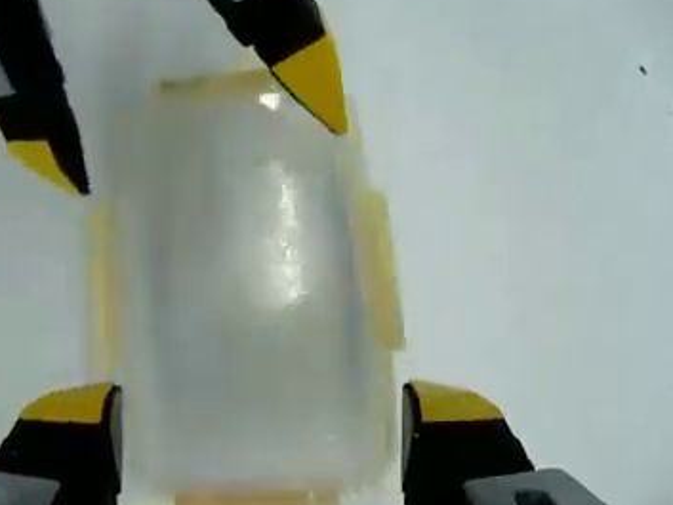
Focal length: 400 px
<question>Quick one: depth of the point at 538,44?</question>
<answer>27.3 cm</answer>
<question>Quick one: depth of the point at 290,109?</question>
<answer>23.5 cm</answer>
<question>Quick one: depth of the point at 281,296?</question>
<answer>21.6 cm</answer>
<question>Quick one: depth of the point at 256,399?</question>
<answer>20.5 cm</answer>
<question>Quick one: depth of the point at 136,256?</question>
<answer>20.9 cm</answer>
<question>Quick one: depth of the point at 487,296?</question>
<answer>22.9 cm</answer>
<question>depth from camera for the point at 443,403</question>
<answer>9.6 cm</answer>
